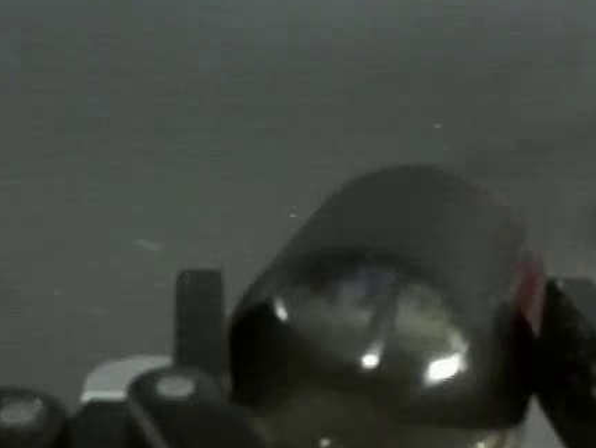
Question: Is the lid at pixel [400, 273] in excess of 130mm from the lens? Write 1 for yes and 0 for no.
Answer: 1

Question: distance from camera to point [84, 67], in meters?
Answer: 0.399m

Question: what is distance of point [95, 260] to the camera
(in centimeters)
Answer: 43.7cm

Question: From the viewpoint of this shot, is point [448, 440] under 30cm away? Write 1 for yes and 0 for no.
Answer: 1

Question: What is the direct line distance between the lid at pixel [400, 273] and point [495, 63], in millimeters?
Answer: 220mm

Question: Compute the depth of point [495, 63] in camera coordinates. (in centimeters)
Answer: 37.5cm

